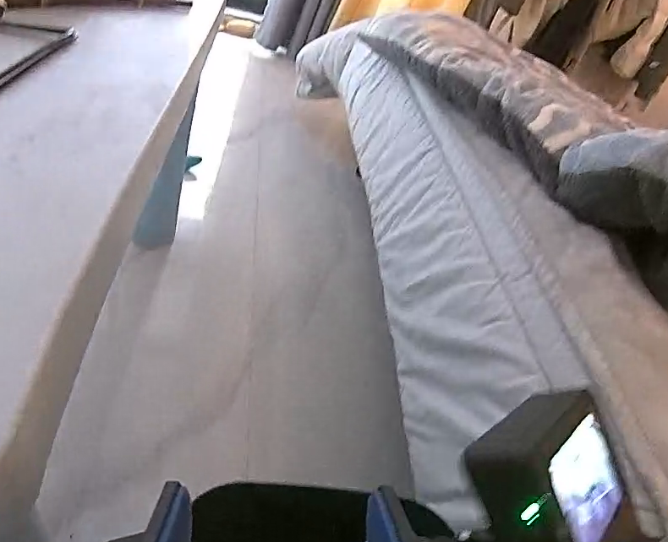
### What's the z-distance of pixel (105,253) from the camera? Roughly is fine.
8 inches

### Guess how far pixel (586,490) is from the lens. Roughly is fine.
6 inches

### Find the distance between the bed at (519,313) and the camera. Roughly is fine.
17 inches

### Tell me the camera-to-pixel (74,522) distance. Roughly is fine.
19 inches

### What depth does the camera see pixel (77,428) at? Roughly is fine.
22 inches

